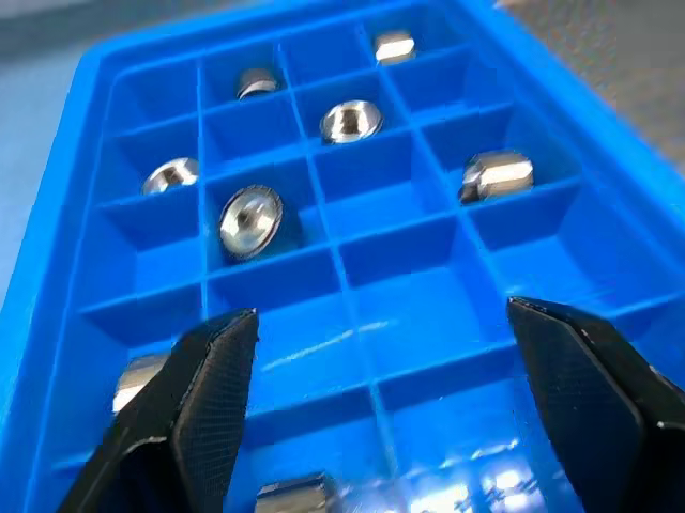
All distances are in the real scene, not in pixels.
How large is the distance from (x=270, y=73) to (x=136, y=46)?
2.74 inches

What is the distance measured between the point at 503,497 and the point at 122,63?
0.845 feet

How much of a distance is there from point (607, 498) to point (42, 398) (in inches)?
5.36

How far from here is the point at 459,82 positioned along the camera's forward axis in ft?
0.740

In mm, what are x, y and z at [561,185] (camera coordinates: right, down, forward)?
(80, -27, 154)

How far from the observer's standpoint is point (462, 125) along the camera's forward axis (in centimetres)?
18.7

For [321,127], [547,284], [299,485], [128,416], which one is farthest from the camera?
[321,127]

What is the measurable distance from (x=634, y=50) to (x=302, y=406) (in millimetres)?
284

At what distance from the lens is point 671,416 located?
60 millimetres

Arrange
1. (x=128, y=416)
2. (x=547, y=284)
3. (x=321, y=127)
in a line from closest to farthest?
(x=128, y=416)
(x=547, y=284)
(x=321, y=127)

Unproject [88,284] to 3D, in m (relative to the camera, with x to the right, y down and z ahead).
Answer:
(-0.093, 0.010, 0.152)

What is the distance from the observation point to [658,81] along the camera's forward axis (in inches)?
9.20

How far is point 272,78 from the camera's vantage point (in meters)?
0.229

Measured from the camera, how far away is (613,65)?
9.64 inches

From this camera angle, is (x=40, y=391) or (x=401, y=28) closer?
(x=40, y=391)

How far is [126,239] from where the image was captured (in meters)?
0.190

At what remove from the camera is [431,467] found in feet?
0.421

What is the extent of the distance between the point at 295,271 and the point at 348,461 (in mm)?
68

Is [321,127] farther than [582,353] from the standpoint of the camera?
Yes

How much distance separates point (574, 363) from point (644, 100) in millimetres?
217

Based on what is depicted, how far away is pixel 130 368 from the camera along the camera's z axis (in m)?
0.130

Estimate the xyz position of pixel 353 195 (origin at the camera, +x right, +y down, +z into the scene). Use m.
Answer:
(0.005, -0.031, 0.207)
